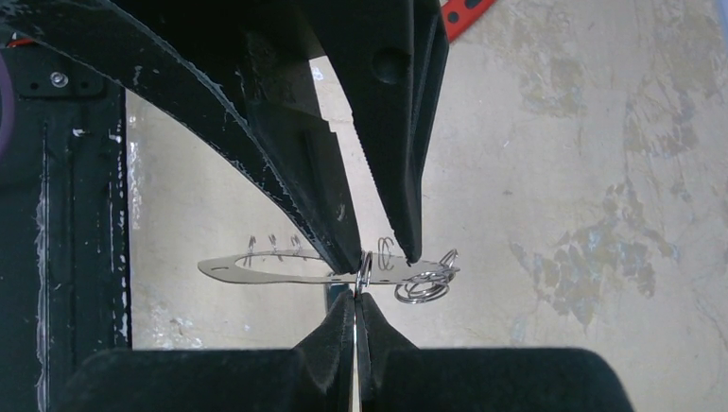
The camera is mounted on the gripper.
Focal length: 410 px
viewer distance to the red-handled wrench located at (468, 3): 445 mm.
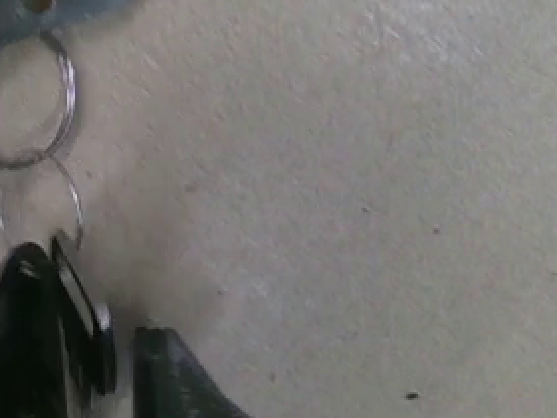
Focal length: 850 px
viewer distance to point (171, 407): 105 mm.
